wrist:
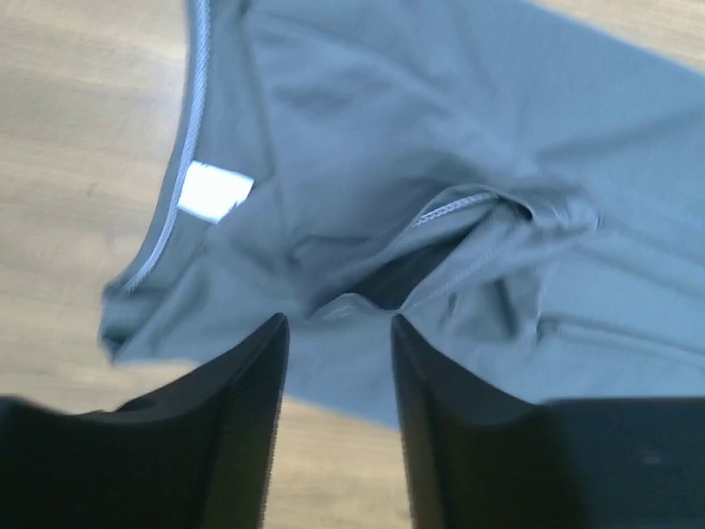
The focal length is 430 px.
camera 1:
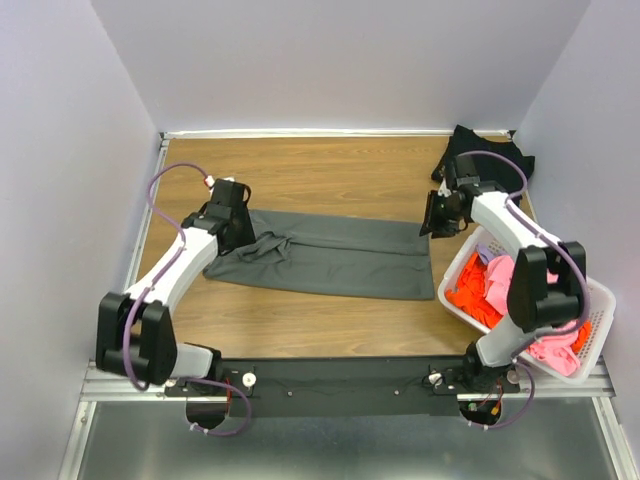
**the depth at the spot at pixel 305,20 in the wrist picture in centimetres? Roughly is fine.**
20 cm

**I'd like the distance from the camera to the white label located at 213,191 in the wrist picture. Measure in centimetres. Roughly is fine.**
22 cm

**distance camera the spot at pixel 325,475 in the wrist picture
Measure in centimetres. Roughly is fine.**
27 cm

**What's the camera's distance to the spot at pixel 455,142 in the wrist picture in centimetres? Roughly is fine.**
22 cm

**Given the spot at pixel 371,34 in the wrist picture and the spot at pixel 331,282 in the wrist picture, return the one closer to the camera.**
The spot at pixel 371,34 in the wrist picture

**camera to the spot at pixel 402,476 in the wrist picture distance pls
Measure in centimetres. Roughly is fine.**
27 cm

